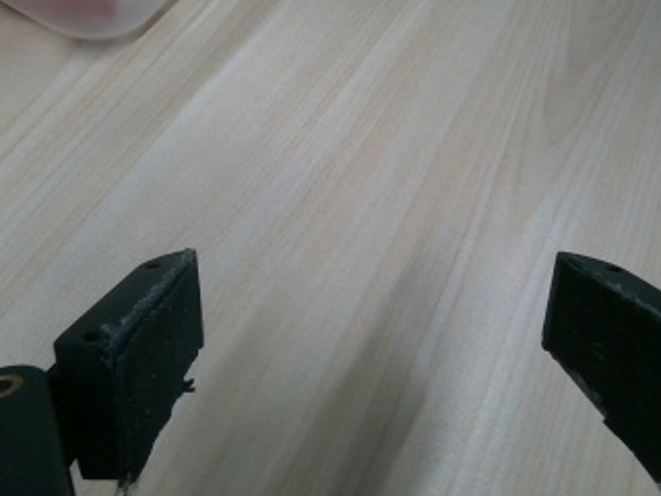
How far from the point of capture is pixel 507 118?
0.17 m

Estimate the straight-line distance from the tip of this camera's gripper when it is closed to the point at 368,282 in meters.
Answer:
0.03

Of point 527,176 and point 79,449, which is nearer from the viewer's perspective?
point 79,449

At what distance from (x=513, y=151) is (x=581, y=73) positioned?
59 mm

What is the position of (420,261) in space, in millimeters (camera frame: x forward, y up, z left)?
(147, -4, -29)

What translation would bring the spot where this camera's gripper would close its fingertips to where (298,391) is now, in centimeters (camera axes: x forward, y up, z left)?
(1.3, -3.3, 2.0)

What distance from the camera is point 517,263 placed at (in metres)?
0.15

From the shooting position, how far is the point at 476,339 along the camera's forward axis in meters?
0.14

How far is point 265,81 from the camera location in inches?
6.37

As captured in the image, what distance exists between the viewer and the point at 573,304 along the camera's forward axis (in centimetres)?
8.6

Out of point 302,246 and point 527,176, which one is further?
point 527,176

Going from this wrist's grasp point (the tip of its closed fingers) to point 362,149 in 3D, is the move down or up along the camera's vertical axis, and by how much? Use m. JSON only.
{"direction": "up", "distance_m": 0.042}

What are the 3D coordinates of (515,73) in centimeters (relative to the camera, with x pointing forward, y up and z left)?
(18.5, 7.2, -7.7)

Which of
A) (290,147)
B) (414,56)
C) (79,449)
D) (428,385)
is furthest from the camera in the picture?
(414,56)

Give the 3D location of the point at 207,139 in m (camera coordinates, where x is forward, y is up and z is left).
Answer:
(0.150, 0.036, 0.041)

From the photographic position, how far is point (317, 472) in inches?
4.73

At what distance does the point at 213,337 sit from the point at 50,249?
5.4cm

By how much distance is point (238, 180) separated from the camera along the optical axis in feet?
0.48

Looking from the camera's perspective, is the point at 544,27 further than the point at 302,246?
Yes

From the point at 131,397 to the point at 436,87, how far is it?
0.513ft

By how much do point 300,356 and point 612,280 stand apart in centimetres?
8.2

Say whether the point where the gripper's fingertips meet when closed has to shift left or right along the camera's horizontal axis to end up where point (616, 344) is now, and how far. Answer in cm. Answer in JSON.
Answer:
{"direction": "right", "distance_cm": 3.8}

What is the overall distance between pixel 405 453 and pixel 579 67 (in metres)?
0.18

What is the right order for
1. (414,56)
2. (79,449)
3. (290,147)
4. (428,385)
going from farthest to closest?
(414,56) → (290,147) → (428,385) → (79,449)

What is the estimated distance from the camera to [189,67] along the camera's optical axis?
0.16 meters

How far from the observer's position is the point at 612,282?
7.8 cm

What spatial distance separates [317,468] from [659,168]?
176 mm
